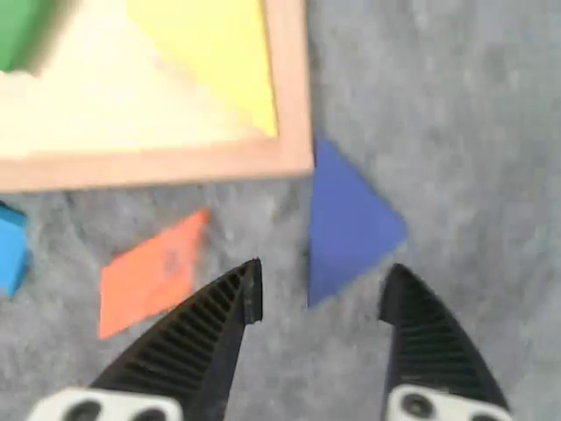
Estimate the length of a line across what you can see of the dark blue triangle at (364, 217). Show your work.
Actual size: about 3.3 cm
Endpoints: (311, 215), (402, 220)
Size in the image = sqrt((402 - 311)^2 + (220 - 215)^2) = 91 px
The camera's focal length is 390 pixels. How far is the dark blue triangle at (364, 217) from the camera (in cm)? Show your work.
Depth = focal length * actual size / size in the image = 390 * 3.3 / 91 = 14.1 cm
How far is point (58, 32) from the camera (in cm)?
11.8
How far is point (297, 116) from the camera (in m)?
0.12
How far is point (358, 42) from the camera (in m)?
0.12
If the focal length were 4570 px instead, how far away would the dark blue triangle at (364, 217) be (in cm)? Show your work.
Depth = focal length * actual size / size in the image = 4570 * 3.3 / 91 = 165.7 cm
